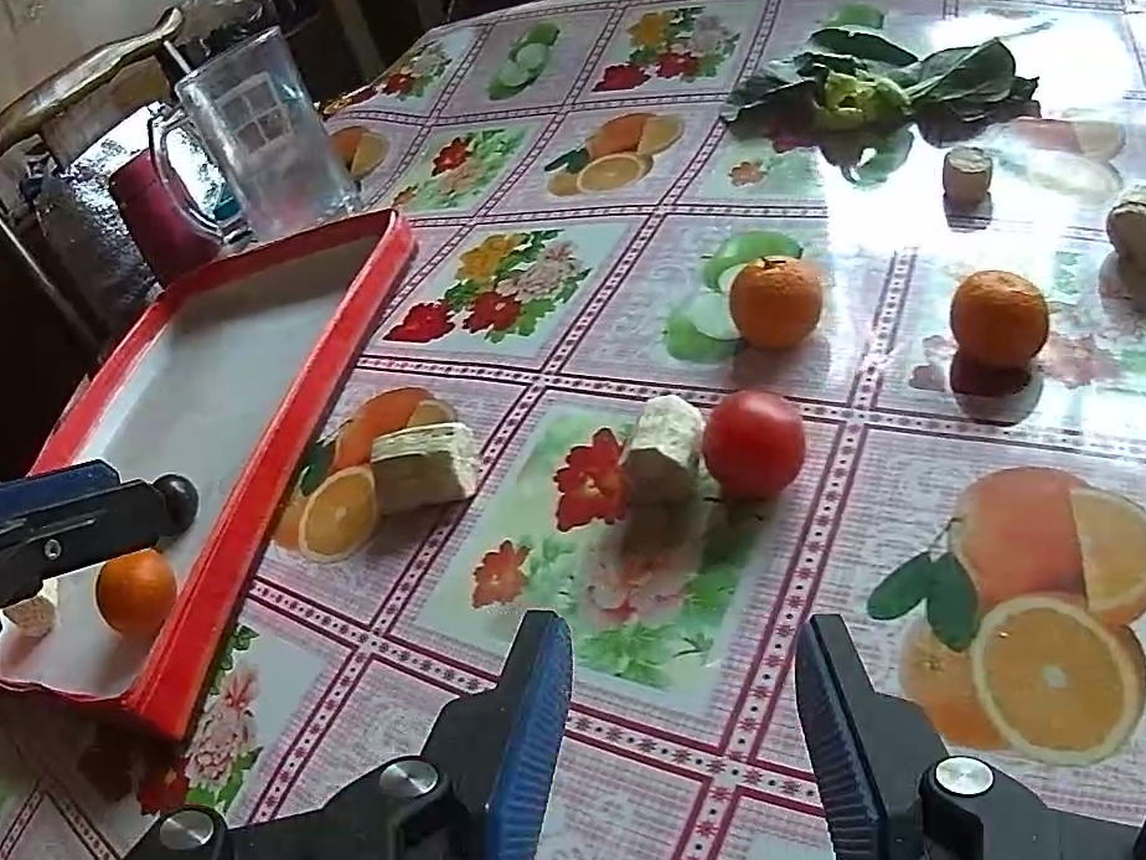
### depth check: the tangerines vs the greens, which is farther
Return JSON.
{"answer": "greens"}

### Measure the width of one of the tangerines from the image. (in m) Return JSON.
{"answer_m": 0.033}

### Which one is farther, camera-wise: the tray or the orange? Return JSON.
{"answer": "tray"}

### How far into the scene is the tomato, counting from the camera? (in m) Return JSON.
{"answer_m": 0.218}

